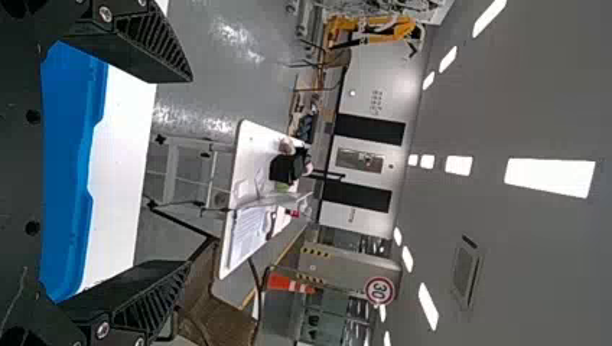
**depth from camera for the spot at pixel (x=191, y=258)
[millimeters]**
1538 mm.

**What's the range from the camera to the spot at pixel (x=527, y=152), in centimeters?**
301.0 cm.

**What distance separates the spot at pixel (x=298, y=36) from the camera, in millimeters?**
4188 mm.

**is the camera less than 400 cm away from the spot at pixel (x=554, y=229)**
Yes.

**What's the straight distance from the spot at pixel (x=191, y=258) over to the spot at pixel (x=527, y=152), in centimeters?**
315.0 cm.

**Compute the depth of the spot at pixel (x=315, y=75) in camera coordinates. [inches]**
217.0 in.

